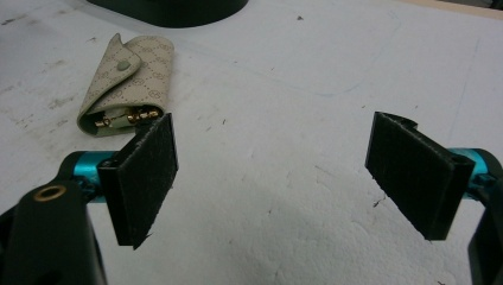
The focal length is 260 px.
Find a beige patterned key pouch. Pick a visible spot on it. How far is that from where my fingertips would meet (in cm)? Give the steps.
Where the fingertips would meet: at (271, 157), depth ≈ 11.2 cm
Beige patterned key pouch: at (126, 97), depth ≈ 18.5 cm
Ahead = object depth - fingertip depth = 18.5 - 11.2 = 7.3 cm
Right of the fingertips ≈ -9.9 cm
Down from the fingertips ≈ -3.8 cm
Distance = √(ahead² + right² + down²) = √(7.3² + (-9.9)² + (-3.8)²) = 12.9 cm
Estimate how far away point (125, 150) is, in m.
0.077
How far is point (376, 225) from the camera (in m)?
0.137
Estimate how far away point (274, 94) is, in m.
0.213
